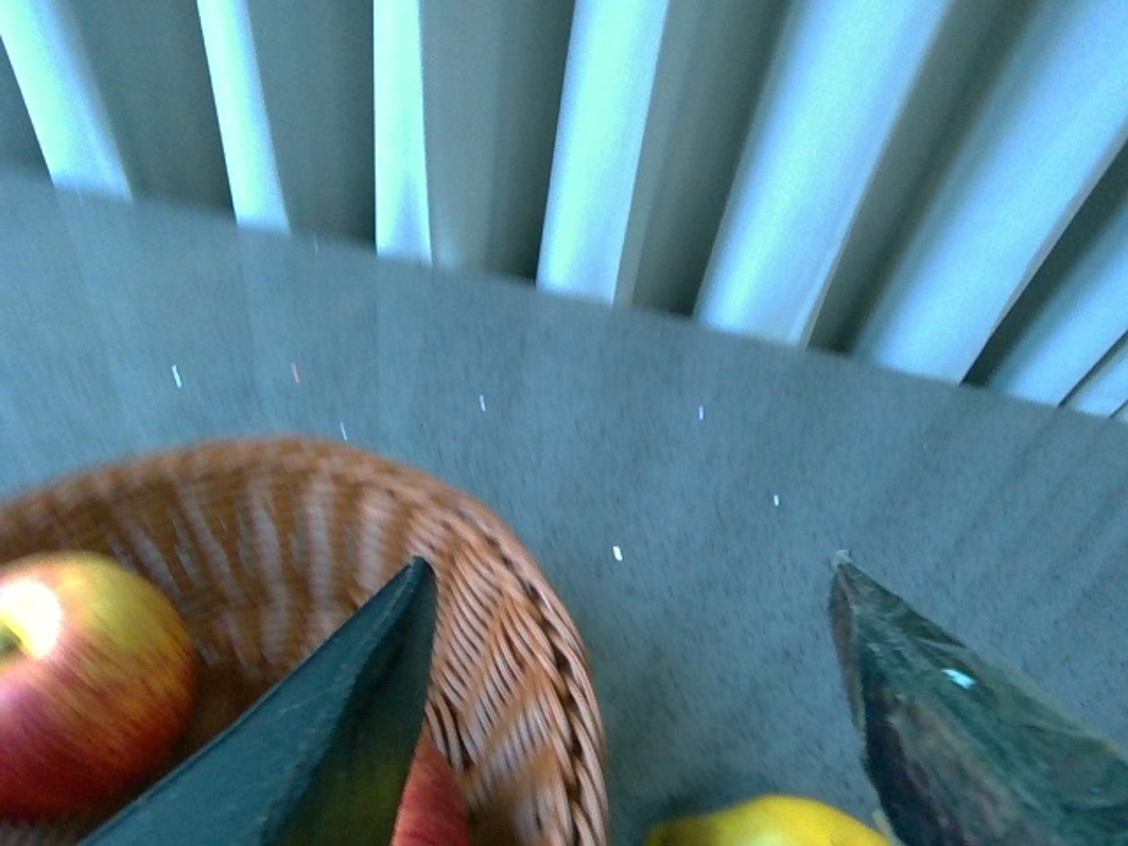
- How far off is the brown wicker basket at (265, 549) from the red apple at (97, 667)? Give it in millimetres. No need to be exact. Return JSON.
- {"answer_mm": 93}
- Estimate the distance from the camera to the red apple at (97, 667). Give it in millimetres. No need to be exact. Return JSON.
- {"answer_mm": 189}
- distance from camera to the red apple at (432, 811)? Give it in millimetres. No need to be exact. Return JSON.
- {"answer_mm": 177}
